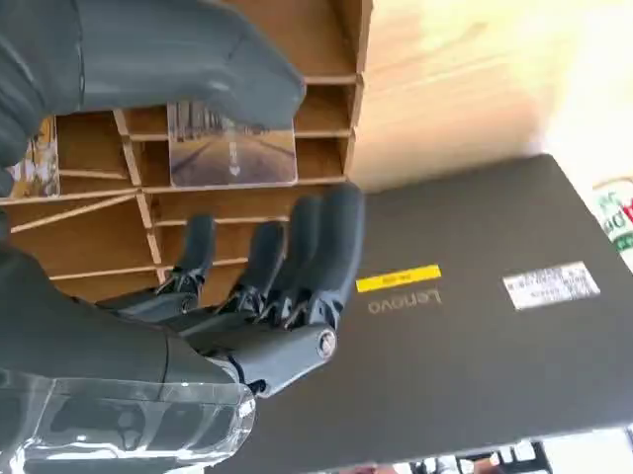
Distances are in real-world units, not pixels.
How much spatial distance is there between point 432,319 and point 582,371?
0.105m

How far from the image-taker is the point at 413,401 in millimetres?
310

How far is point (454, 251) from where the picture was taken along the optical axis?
0.371m

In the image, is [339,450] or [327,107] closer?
[327,107]

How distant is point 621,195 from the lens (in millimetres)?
517

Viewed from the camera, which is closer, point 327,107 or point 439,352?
point 327,107

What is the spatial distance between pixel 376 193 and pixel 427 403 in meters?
0.201

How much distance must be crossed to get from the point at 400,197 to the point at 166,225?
0.846 ft

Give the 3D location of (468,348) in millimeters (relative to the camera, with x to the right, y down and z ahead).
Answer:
(114, 84, 324)

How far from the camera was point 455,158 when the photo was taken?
0.399 metres

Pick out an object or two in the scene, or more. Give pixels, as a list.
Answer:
- card (232,156)

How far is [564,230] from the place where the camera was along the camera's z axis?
1.194 feet

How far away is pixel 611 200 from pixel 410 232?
296mm

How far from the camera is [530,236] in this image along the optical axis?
36.6cm

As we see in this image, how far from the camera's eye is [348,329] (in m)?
0.350

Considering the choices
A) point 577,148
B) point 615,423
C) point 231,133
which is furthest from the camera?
point 577,148

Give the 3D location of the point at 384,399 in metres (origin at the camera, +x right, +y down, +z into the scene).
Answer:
(0.049, 0.120, 0.315)

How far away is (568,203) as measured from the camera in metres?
0.379
